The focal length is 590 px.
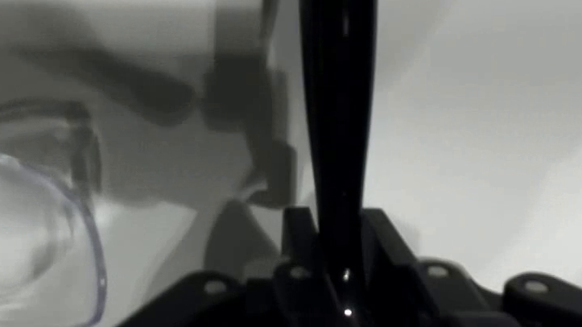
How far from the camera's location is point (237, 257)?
18.8 cm

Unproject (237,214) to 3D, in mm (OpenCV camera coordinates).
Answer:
(-17, 16, 184)

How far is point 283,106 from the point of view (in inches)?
7.08

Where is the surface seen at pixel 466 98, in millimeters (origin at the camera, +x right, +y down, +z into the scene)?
(56, -21, 199)

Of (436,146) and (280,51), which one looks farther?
(436,146)

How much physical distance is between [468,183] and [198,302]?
126 mm

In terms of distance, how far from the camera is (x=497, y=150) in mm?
209

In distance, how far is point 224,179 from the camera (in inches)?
7.08

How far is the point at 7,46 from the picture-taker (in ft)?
0.491

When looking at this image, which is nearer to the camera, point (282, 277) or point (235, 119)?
point (282, 277)

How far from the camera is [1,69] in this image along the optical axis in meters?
0.151

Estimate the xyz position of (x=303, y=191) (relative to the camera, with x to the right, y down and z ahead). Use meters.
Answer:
(0.004, 0.009, 0.190)

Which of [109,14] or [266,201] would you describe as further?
[266,201]

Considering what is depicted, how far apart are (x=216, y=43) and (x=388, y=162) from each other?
0.069 m

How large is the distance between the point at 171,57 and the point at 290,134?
43 millimetres

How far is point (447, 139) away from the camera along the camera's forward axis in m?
0.202

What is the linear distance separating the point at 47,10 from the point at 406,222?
13.2 cm

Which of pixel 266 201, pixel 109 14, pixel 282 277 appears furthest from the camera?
pixel 266 201

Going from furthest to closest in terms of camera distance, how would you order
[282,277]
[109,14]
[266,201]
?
[266,201]
[109,14]
[282,277]

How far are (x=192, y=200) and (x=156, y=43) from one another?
0.048 meters

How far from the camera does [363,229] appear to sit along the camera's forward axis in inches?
6.25

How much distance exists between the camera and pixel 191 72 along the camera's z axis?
16.8 centimetres

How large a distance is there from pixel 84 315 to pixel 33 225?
0.112ft
